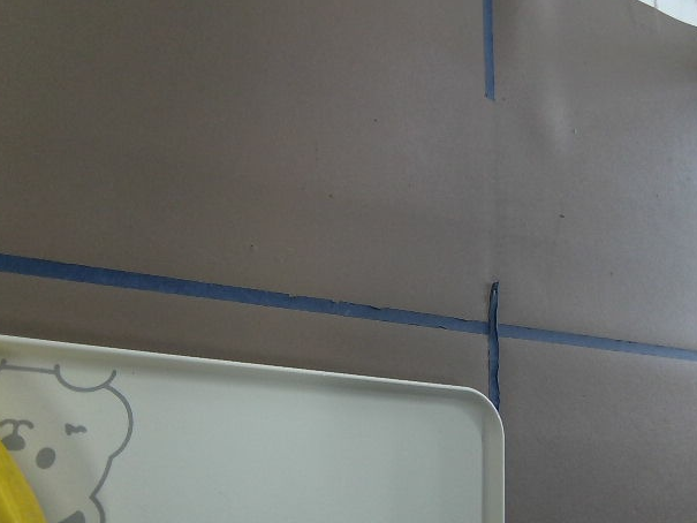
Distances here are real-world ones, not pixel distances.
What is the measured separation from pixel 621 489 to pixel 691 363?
0.154 m

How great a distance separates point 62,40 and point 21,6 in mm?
31

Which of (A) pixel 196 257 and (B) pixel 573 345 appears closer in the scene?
(A) pixel 196 257

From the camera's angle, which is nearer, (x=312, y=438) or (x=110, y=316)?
(x=110, y=316)

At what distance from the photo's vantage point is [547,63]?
20.43 inches

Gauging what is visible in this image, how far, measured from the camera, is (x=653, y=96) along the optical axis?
22.76 inches

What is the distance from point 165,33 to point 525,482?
16.24 inches

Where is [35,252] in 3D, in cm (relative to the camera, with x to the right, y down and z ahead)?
(-17.7, -0.5, 30.4)

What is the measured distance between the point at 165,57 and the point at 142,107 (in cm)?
4.2

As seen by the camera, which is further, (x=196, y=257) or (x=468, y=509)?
(x=468, y=509)

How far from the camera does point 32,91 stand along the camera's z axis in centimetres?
32.3

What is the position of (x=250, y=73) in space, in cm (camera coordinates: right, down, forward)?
(-7.0, -13.5, 38.6)

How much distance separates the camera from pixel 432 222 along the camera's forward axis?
1.379 ft

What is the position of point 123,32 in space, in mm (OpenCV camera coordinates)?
(-148, -150, 355)

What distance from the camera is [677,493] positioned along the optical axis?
0.460 m

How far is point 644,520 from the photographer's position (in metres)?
0.438

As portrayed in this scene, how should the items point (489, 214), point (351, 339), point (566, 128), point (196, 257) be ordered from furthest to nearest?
point (566, 128) → point (489, 214) → point (351, 339) → point (196, 257)

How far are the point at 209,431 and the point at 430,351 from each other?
0.541 feet

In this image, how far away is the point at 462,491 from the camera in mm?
374

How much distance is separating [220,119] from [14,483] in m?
0.244

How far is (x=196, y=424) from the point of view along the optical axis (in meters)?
0.315

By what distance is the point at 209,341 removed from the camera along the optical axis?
331 millimetres

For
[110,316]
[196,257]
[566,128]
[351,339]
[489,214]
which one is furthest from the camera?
[566,128]
